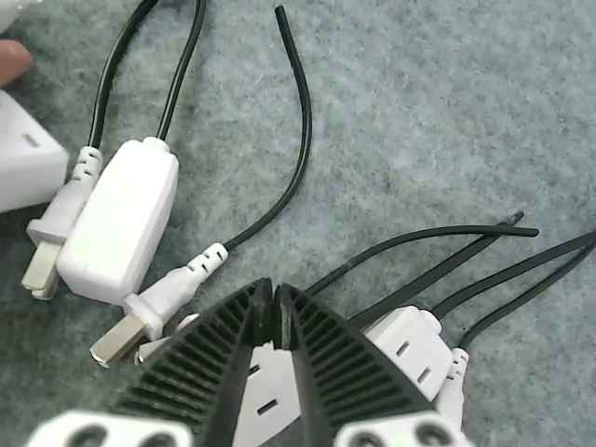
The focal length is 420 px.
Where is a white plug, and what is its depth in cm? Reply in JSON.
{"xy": [108, 250], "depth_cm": 12.3}
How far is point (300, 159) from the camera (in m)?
0.181
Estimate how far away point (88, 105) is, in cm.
16.3
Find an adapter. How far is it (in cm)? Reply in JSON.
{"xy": [33, 162], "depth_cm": 12.6}
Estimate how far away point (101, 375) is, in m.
0.138
